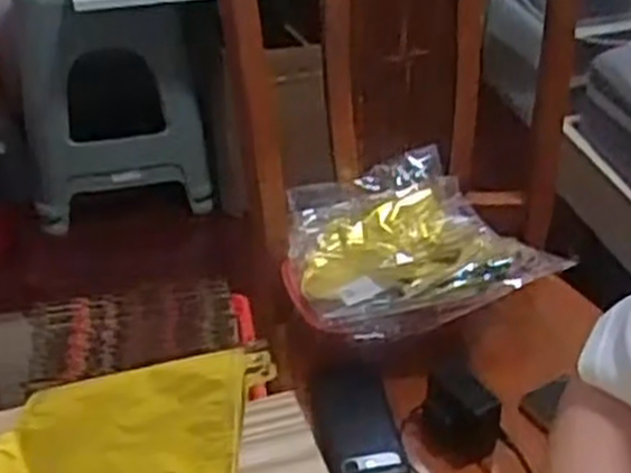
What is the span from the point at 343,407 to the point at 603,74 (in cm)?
119.6

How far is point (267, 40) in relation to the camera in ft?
6.43

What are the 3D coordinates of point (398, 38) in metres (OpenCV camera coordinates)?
(0.104, -0.248, 1.125)

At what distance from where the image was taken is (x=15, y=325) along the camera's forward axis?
3.032ft

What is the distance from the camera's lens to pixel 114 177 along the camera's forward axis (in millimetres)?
2018

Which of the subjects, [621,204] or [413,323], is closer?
[413,323]

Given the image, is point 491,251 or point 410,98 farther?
point 410,98

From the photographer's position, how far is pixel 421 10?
1122 mm

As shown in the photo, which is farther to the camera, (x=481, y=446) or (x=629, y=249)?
(x=629, y=249)

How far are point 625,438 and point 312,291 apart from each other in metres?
0.61

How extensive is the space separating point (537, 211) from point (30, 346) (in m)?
0.69

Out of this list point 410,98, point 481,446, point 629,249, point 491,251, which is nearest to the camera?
point 481,446

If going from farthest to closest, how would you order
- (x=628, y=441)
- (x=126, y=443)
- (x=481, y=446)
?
(x=481, y=446)
(x=126, y=443)
(x=628, y=441)

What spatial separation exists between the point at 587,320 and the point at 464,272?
183 millimetres

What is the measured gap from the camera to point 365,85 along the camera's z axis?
3.709ft

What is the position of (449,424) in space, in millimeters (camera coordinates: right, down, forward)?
(143, 200, 954)

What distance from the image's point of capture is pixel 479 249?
105.6 centimetres

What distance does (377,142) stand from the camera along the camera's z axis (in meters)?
1.19

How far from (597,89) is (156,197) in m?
1.02

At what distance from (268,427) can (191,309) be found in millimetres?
449

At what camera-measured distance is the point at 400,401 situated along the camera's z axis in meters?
1.00

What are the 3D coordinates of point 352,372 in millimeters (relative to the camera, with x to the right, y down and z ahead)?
(42, 153, 1011)

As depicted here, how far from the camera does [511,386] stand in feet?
3.47
